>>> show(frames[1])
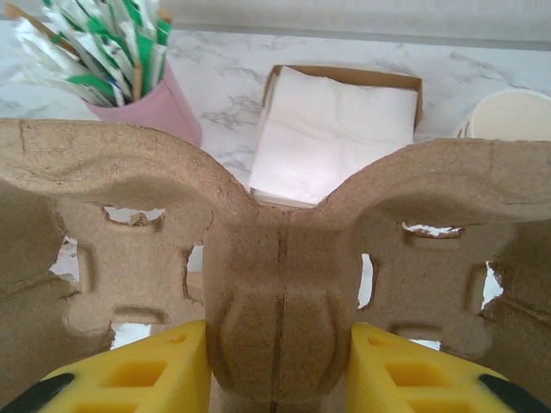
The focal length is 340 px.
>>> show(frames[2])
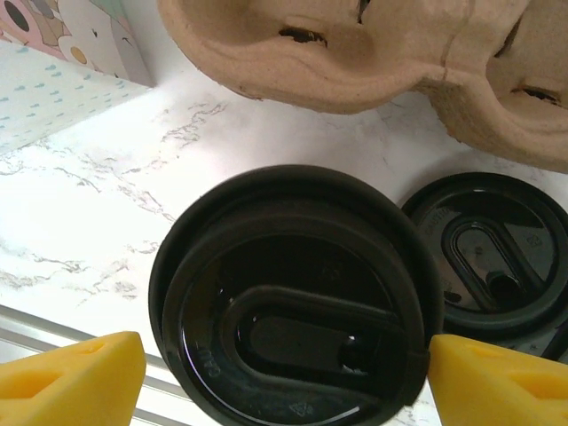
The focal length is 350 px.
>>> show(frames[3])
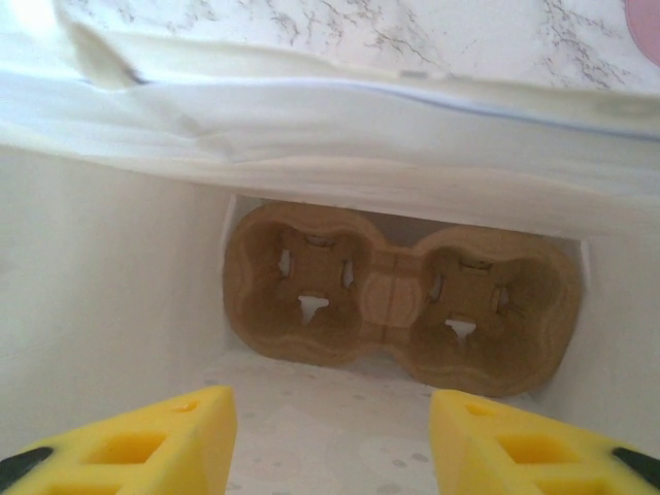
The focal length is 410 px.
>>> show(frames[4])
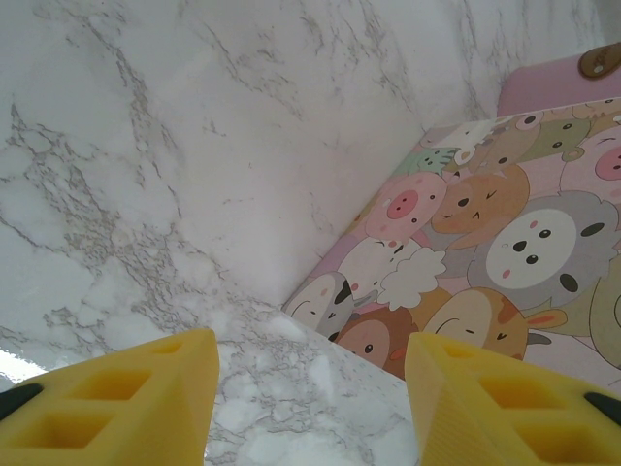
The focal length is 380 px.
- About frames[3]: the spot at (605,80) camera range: 27 cm.
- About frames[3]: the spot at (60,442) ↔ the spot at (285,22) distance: 31 cm.
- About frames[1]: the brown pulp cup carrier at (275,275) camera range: 8 cm.
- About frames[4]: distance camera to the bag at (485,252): 20 cm.
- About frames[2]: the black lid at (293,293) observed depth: 9 cm.
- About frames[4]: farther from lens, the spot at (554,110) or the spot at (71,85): The spot at (554,110).
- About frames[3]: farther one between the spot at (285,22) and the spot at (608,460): The spot at (285,22).
